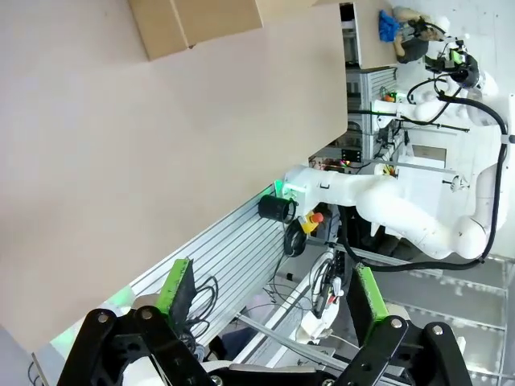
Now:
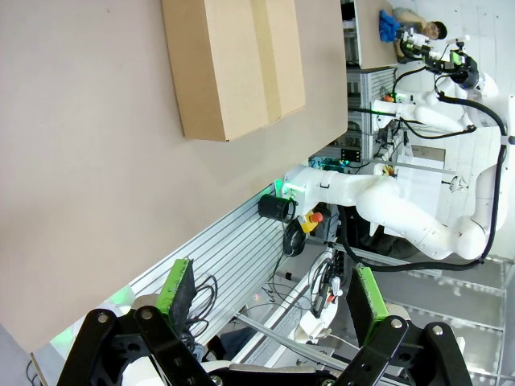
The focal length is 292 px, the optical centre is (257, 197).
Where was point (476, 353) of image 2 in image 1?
[478, 352]
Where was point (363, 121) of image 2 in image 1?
[363, 121]
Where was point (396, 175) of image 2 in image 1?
[397, 175]
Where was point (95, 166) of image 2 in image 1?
[94, 168]
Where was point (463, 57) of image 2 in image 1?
[463, 56]
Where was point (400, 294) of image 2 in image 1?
[401, 294]
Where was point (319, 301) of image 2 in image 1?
[320, 301]
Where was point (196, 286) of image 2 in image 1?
[197, 287]
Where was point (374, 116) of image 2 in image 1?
[374, 116]
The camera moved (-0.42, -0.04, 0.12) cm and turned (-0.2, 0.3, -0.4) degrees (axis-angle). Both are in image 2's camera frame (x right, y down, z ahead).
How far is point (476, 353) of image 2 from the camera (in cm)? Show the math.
In image 1: (478, 352)
Lens distortion: too large to triangulate
Depth by eye ≈ 207.2 cm
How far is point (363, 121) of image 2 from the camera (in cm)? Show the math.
In image 1: (363, 121)
Lens distortion: too large to triangulate
Depth by eye ≈ 187.6 cm
